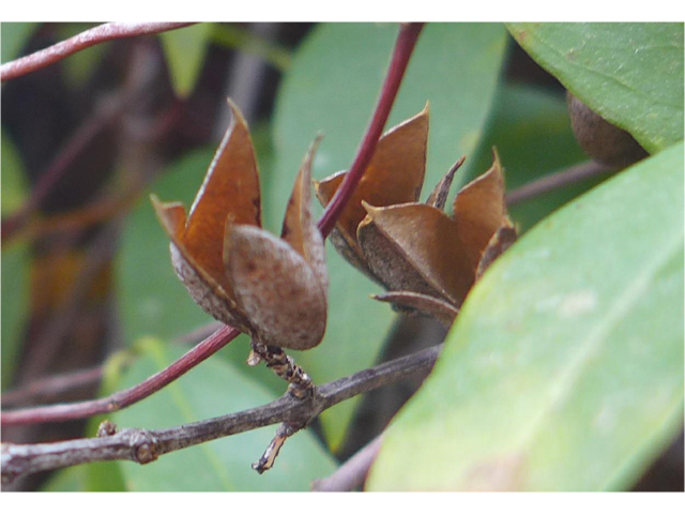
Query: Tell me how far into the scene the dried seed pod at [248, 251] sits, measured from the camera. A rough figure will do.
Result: 8 centimeters
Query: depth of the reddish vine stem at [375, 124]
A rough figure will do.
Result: 9 centimeters
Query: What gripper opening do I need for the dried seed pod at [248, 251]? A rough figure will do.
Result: 1 centimeter
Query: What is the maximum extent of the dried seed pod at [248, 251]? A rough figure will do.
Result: 2 centimeters
